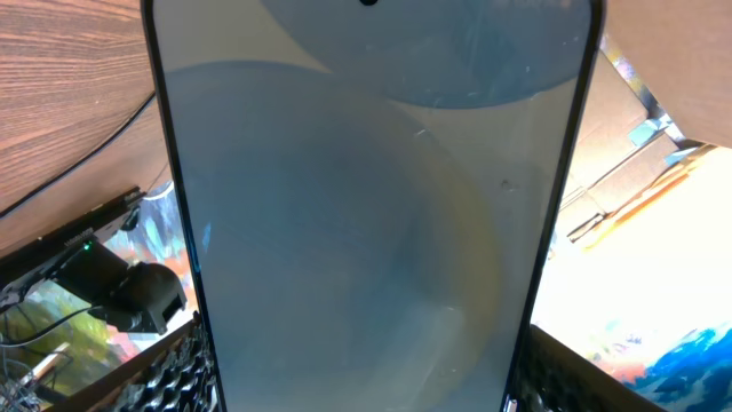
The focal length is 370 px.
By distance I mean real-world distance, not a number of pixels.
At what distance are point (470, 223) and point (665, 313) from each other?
4.311 ft

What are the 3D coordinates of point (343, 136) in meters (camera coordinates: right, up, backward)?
(-0.004, 0.013, -0.071)

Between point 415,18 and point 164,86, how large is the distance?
0.05 meters

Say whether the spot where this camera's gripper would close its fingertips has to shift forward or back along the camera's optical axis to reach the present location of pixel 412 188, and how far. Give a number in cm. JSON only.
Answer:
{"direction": "back", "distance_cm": 2.1}

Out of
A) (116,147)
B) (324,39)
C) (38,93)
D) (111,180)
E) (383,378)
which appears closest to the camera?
(324,39)

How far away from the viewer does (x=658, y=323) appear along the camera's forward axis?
1.07 m

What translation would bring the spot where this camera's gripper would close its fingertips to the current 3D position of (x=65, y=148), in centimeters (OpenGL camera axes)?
(-27.3, 8.7, -24.0)

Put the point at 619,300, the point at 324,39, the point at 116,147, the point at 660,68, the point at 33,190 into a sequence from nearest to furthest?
the point at 324,39
the point at 33,190
the point at 116,147
the point at 660,68
the point at 619,300

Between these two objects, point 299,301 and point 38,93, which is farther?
point 38,93

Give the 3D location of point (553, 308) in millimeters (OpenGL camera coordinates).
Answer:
(558, -305, -1110)

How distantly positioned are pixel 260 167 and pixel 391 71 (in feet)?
0.10

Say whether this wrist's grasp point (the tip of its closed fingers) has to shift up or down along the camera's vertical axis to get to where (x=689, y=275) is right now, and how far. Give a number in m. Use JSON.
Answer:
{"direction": "down", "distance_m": 0.151}

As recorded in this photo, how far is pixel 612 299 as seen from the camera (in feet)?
3.49

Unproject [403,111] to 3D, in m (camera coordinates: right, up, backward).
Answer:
(0.007, 0.018, -0.069)

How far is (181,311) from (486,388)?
0.53m

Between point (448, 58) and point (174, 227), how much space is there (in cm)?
116.5

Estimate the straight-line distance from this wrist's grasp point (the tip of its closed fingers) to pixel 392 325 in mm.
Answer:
13

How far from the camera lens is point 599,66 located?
0.84m

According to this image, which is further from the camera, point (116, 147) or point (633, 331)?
point (633, 331)

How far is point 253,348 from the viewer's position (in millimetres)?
87

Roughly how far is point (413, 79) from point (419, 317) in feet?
0.17

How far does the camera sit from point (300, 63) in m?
0.07

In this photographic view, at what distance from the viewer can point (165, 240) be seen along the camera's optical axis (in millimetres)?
1093

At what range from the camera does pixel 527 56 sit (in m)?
0.06

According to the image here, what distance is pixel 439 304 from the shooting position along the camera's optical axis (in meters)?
0.08

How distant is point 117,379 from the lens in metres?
0.06

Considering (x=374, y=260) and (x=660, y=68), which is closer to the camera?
(x=374, y=260)
